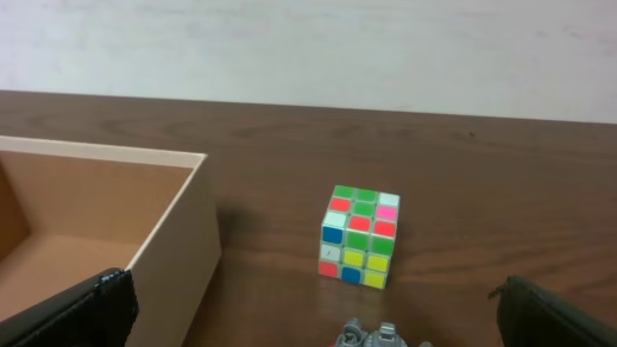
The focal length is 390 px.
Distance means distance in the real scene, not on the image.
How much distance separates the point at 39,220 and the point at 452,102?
0.55 metres

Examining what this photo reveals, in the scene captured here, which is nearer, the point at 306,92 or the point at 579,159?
the point at 579,159

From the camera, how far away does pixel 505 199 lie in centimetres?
41.8

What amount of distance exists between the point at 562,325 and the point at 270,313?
244 millimetres

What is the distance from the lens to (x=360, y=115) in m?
0.60

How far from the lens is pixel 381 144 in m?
0.52

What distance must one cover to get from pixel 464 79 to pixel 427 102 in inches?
2.51

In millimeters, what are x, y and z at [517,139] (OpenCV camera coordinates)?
(296, -48, 539)

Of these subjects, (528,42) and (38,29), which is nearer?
(528,42)

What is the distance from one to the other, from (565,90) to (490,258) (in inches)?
15.17

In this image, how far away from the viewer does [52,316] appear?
0.242 ft

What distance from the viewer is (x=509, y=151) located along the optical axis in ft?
1.67

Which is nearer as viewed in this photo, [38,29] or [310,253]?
[310,253]

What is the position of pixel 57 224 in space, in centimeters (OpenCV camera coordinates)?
(-22.6, 4.5, 34.8)

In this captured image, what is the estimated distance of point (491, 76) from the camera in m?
0.57

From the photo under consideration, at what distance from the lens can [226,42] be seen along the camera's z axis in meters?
0.58

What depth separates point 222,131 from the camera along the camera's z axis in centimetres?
54.3

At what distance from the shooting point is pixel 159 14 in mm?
568

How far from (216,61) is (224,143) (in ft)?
0.54

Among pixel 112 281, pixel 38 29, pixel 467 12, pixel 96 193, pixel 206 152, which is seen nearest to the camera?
pixel 112 281

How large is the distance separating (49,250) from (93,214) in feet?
0.17

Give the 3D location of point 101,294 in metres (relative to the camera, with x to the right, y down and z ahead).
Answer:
(-0.046, 0.027, 0.086)

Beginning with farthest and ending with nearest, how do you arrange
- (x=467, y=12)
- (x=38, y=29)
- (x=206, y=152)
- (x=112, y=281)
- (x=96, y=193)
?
1. (x=38, y=29)
2. (x=467, y=12)
3. (x=206, y=152)
4. (x=96, y=193)
5. (x=112, y=281)
